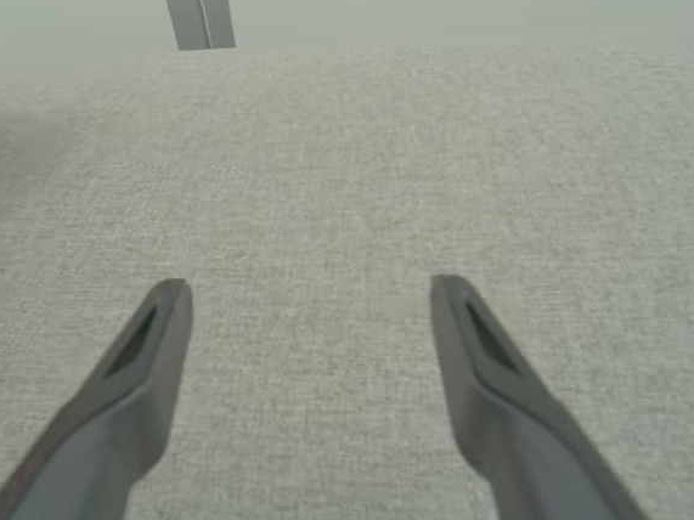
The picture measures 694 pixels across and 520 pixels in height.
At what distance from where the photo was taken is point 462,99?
302mm

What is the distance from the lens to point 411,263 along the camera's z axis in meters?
0.212

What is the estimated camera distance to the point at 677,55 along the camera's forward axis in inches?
12.99

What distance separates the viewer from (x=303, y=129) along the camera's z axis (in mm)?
284

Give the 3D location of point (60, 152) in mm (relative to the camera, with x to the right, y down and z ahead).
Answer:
(-141, -53, 281)

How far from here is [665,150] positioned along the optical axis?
25.8cm

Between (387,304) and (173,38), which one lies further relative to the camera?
(173,38)

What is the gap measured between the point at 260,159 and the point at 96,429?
202mm

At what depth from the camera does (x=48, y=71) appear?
14.90 inches

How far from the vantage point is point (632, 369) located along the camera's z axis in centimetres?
17.9

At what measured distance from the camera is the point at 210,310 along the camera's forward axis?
0.652 ft

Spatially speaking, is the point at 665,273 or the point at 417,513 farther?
the point at 665,273

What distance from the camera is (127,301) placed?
203mm

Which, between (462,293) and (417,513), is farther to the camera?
(417,513)

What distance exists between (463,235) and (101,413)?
0.543 feet

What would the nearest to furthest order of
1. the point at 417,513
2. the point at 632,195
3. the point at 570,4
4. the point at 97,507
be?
the point at 97,507, the point at 417,513, the point at 632,195, the point at 570,4

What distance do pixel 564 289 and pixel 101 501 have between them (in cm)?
16.7

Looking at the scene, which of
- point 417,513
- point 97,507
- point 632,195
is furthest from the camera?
point 632,195

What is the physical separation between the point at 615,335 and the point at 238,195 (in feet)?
0.478

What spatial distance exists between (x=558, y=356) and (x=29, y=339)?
0.168 meters

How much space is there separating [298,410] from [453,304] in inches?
3.45

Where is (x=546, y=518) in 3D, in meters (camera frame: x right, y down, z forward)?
(0.021, 0.028, 0.067)

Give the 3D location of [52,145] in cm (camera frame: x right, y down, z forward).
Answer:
(-14.9, -5.8, 28.8)
